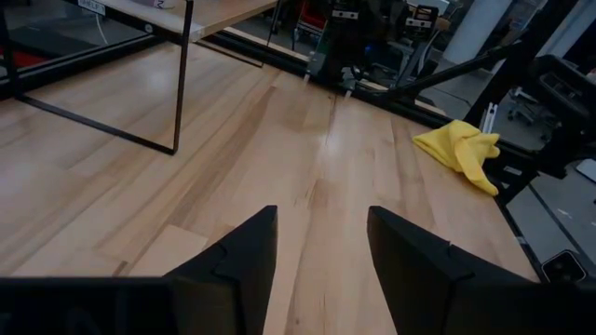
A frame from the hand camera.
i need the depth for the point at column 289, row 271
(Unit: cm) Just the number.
30.2
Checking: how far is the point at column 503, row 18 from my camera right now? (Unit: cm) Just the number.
383.1
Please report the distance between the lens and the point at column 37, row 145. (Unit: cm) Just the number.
31.9
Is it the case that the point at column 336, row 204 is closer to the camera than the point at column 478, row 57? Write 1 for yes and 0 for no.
1
